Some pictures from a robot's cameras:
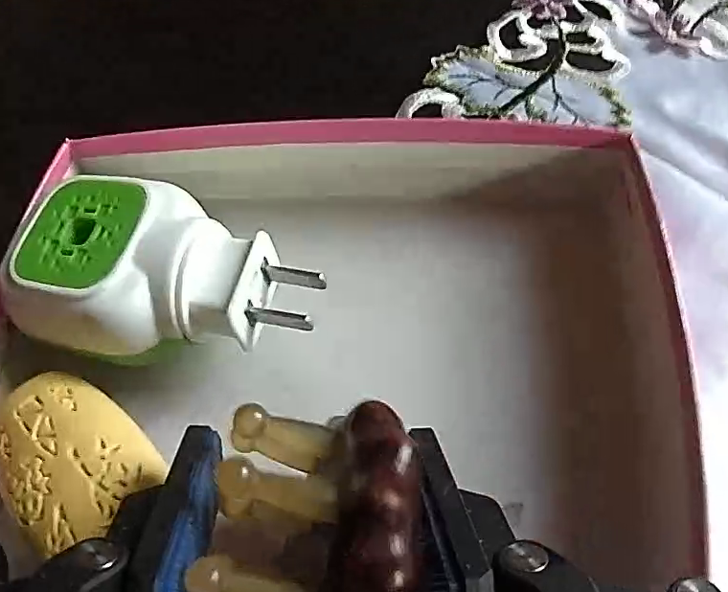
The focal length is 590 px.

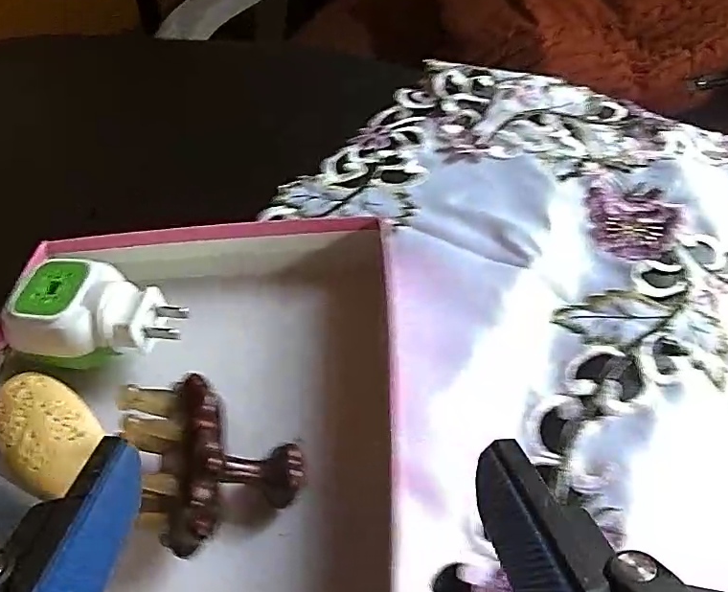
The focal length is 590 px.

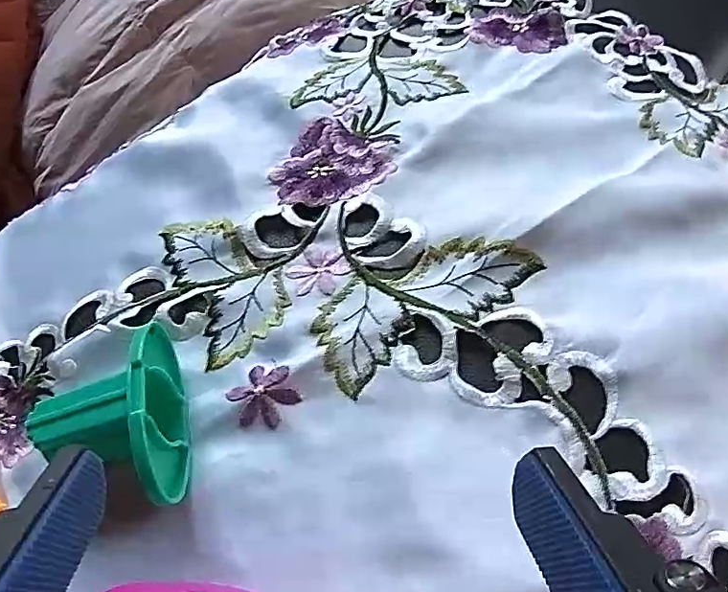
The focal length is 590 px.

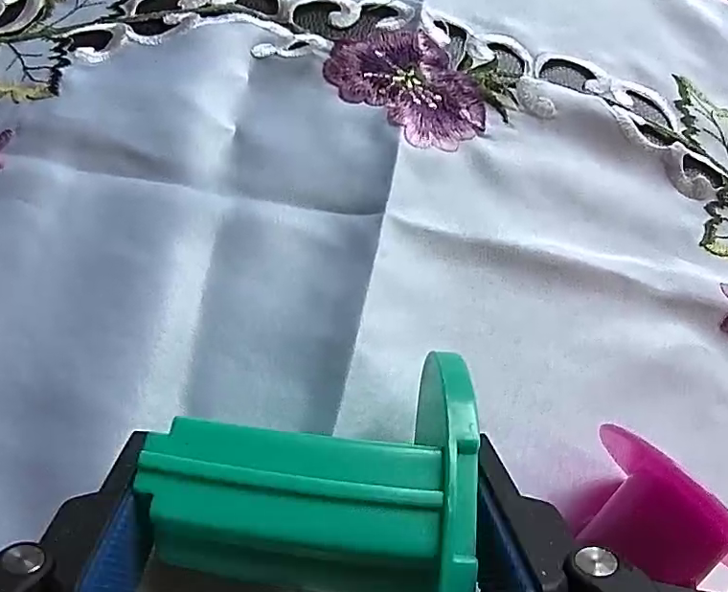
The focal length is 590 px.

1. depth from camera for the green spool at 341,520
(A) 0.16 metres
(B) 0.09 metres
B
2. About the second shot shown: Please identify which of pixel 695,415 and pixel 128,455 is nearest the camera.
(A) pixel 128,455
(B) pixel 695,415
A
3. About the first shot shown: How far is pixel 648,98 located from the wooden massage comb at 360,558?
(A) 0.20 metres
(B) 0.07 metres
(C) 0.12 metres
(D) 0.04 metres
A
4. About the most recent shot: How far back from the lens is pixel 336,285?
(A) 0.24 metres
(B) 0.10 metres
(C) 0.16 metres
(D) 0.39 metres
C
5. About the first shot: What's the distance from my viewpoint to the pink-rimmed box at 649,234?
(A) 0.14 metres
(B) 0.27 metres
A
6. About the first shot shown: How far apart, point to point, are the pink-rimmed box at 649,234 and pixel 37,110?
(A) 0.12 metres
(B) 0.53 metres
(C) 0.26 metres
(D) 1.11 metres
C
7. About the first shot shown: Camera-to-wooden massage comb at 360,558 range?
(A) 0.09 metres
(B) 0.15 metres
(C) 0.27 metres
A
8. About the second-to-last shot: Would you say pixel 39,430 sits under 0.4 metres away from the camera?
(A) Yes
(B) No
A
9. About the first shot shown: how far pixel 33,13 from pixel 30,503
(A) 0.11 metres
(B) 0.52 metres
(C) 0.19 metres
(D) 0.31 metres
D
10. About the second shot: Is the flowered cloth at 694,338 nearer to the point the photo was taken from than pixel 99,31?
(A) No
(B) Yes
B
